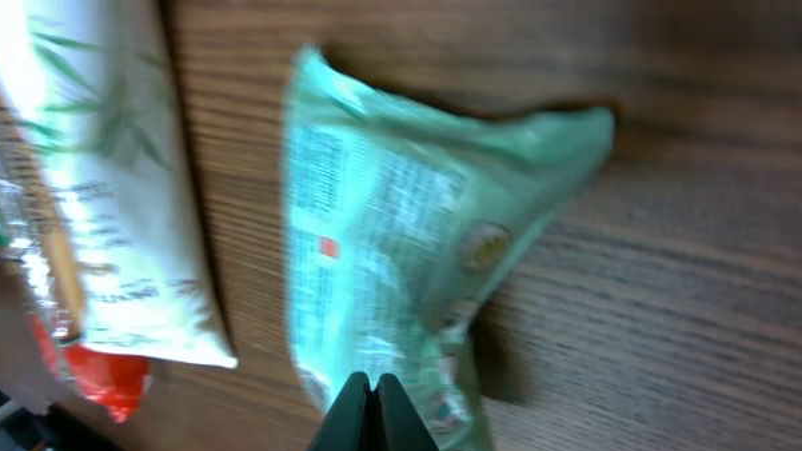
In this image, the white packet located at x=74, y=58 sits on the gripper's left.
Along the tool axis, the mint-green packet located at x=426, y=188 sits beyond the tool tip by 0.9in.
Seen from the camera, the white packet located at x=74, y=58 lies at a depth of 4.8in.
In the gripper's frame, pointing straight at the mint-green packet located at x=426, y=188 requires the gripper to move up.
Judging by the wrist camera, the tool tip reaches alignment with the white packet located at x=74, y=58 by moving up.
